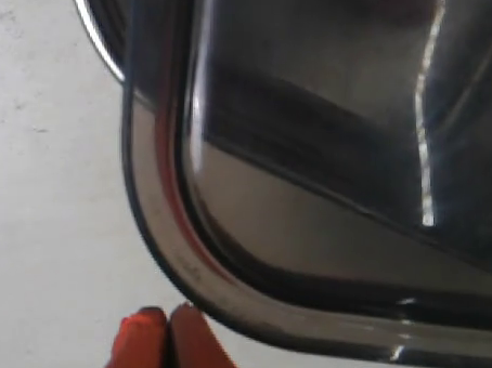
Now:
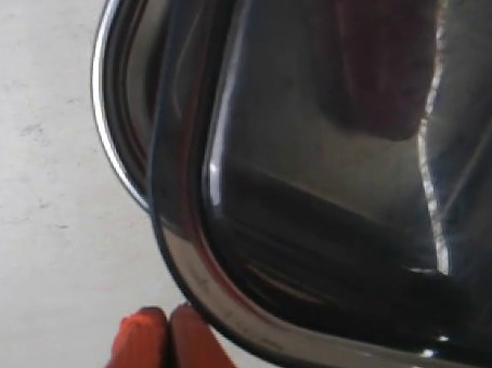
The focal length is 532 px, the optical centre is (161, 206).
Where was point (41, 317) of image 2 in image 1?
[20, 229]
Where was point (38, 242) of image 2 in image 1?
[14, 148]
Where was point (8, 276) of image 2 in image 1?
out of view
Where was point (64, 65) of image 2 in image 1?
out of view
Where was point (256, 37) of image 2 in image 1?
out of view
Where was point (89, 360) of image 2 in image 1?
[72, 275]
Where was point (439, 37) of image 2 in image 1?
out of view
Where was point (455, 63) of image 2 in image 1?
out of view
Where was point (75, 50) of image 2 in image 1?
out of view
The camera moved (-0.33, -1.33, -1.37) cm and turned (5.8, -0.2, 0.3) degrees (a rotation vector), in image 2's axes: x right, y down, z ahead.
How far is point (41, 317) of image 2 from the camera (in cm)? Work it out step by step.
Same point in image 1: (20, 229)
Lens distortion: small
Without the rotation = (20, 229) rotated by (-5.8, 0.2, -0.3) degrees = (21, 284)
Disparity in y = 284 - 317 = -33 px
Pixels from centre = 284 - 206 = 78 px
Depth = (focal length * move down - pixels from centre * move ahead) / disparity = (532 * (-1.33) - 78 * (-1.37)) / (-33) = (-707.56 - (-106.86)) / (-33) = -600.7 / (-33) = 18.2 cm
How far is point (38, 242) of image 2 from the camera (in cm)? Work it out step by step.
Same point in image 1: (14, 148)
Lens distortion: small
Without the rotation = (14, 148) rotated by (-5.8, 0.2, -0.3) degrees = (17, 203)
Disparity in y = 203 - 242 = -39 px
Pixels from centre = 203 - 206 = -3 px
Depth = (focal length * move down - pixels from centre * move ahead) / disparity = (532 * (-1.33) - (-3) * (-1.37)) / (-39) = (-707.56 - 4.11) / (-39) = -711.67 / (-39) = 18.2 cm
